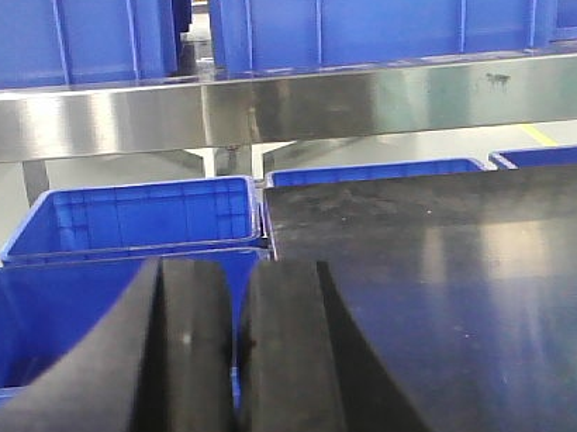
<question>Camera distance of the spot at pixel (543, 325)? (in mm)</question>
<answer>Approx. 427 millimeters.</answer>
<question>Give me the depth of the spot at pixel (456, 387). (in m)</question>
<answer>Approx. 0.377 meters.</answer>
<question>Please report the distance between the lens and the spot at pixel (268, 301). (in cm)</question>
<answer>Approx. 10.5 centimeters.</answer>
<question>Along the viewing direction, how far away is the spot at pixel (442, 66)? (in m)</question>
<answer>Approx. 0.621 meters.</answer>
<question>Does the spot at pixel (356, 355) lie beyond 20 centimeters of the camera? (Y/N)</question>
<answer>N.</answer>
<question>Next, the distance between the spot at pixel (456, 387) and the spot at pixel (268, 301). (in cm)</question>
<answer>Approx. 29.4 centimeters.</answer>
